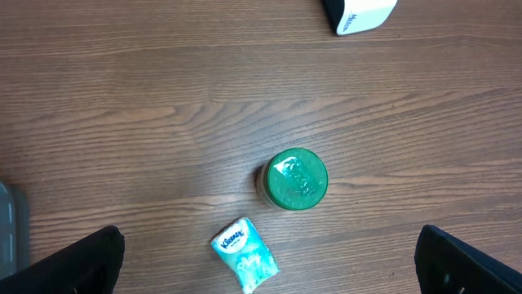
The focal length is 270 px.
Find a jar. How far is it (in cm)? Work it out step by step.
Location: (295, 179)
Edges: (263, 178), (328, 178)
Span in the image = 328 - 263 = 65 px
Physical span ≈ 6.8 cm
Depth = focal length × physical span / span in the image = 270 × 6.8 / 65 = 28.2 cm
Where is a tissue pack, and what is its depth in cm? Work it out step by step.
Location: (245, 255)
Edges: (228, 266), (263, 242)
Span in the image = √((263 - 228)² + (266 - 242)²) = 42 px
Physical span ≈ 4.7 cm
Depth = focal length × physical span / span in the image = 270 × 4.7 / 42 = 30.2 cm
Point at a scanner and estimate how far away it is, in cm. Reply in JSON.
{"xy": [359, 12], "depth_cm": 37.3}
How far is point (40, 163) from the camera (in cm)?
31.7
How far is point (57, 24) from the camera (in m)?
0.355
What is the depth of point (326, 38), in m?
0.413
